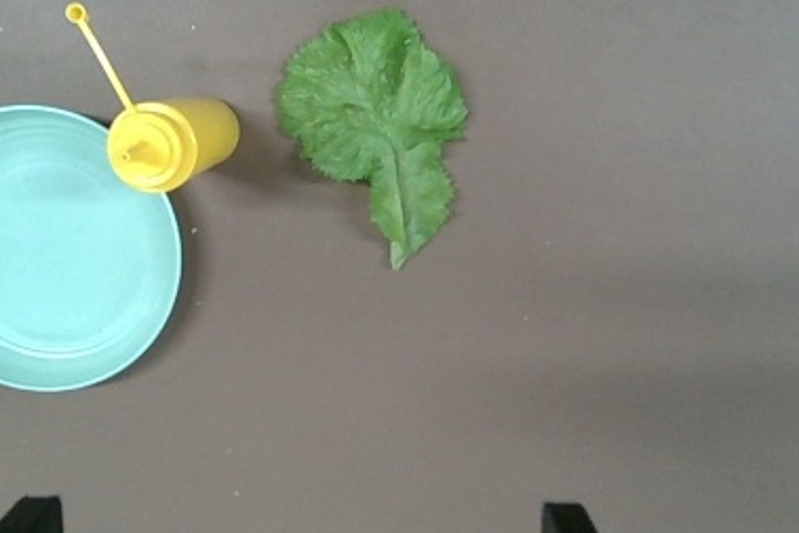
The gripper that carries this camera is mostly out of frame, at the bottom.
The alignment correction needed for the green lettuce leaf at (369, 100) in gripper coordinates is 2 centimeters to the right and 10 centimeters up.
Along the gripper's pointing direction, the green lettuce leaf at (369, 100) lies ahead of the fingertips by 39 centimeters.
